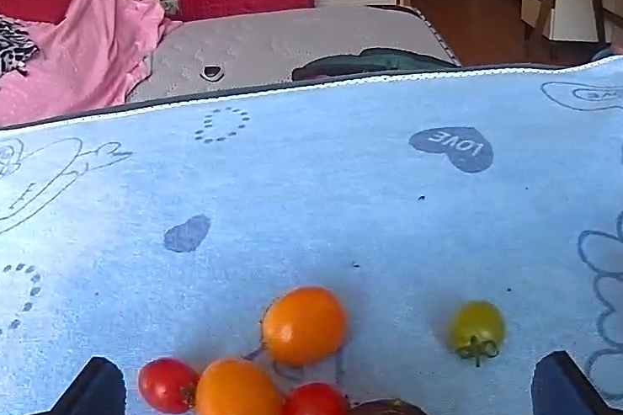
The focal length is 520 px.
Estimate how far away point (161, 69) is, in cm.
165.5
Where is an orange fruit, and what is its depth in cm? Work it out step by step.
Location: (302, 327)
Endpoints: (264, 346), (342, 307)
Span in pixels = sqrt((342 - 264)^2 + (346 - 307)^2) = 87 px
Physical span ≈ 4.1 cm
Distance from the camera = focal length * physical span / span in pixels = 520 * 4.1 / 87 = 24.5 cm
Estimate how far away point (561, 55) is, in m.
2.642
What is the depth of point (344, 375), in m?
0.240
